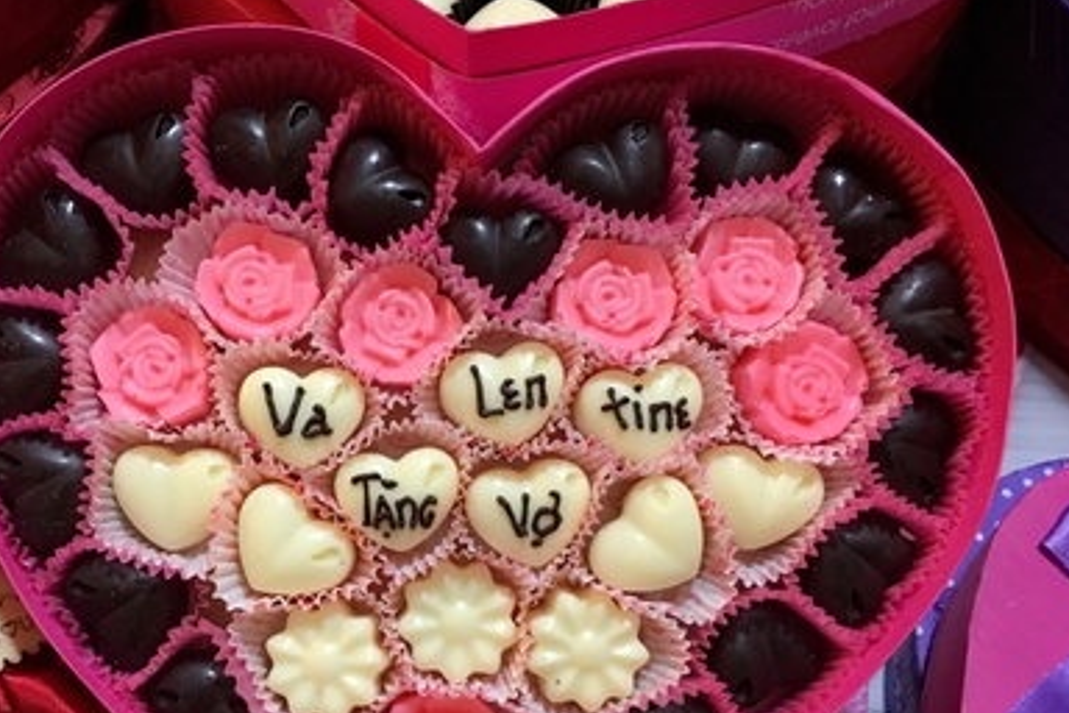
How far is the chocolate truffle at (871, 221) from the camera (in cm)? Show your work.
Endpoints: (822, 164), (889, 250)
True span ≈ 2.4 cm
Apparent span = √((889 − 822)² + (250 − 164)²) = 109 px
Focal length ≈ 1120 px
Distance = focal length × true span / apparent span = 1120 × 2.4 / 109 = 24.7 cm
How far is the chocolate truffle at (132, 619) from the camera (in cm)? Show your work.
Endpoints: (60, 583), (179, 622)
True span ≈ 2.9 cm
Apparent span = √((179 − 60)² + (622 − 583)²) = 125 px
Distance = focal length × true span / apparent span = 1120 × 2.9 / 125 = 26.0 cm
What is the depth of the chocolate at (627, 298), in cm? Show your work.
Endpoints: (549, 299), (688, 299)
True span ≈ 3.2 cm
Apparent span = 688 − 549 = 139 px
Distance = focal length × true span / apparent span = 1120 × 3.2 / 139 = 25.8 cm
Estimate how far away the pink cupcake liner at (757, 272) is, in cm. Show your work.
Endpoints: (759, 192), (758, 344)
True span ≈ 3.5 cm
Apparent span = √((759 − 758)² + (344 − 192)²) = 152 px
Distance = focal length × true span / apparent span = 1120 × 3.5 / 152 = 25.8 cm
